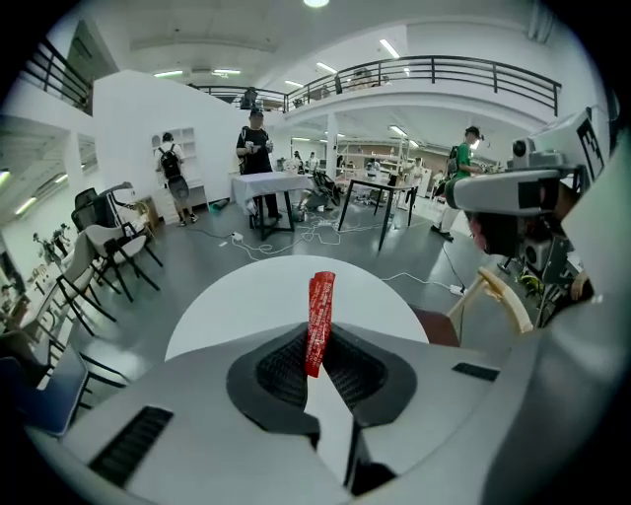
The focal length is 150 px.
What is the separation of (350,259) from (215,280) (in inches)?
57.00

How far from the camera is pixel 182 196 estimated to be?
2.193 meters

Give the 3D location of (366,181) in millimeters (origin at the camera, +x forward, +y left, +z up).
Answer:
(1643, -625, 775)

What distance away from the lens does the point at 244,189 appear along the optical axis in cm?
142.4

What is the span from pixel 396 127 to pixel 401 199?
2.732 meters

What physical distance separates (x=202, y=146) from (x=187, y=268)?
3193 mm

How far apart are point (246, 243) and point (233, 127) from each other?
3541 mm

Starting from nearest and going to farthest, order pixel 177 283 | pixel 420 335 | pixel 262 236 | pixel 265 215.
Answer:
pixel 420 335 → pixel 177 283 → pixel 262 236 → pixel 265 215

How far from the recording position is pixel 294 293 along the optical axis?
36.2 cm

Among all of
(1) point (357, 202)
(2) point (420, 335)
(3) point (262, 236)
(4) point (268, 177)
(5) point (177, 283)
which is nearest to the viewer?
(2) point (420, 335)

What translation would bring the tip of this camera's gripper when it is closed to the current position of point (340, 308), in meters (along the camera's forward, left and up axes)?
(0.217, -0.054, -0.089)

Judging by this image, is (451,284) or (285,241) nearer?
(451,284)

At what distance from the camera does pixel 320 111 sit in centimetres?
393.4

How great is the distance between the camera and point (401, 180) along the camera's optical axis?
1.564 meters

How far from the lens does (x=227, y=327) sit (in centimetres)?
27.1

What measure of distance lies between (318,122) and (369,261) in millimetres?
6270

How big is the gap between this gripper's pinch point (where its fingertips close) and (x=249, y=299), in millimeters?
290

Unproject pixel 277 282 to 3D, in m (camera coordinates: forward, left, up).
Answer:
(0.386, 0.097, -0.095)

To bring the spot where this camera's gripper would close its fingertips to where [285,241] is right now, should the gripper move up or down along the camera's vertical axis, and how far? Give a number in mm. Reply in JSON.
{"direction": "up", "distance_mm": 131}

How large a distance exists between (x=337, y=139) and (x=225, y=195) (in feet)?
13.084

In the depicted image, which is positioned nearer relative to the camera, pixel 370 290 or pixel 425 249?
pixel 370 290

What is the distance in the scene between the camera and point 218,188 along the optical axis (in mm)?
3457

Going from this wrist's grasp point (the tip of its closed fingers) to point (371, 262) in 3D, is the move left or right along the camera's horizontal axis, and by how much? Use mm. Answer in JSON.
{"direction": "right", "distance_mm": 637}

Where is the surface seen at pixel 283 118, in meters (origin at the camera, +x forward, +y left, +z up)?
(5.019, 1.262, 5.340)

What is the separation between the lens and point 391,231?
2.333 metres

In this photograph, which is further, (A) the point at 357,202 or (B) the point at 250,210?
(A) the point at 357,202

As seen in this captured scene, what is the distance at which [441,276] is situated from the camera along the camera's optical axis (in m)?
1.388
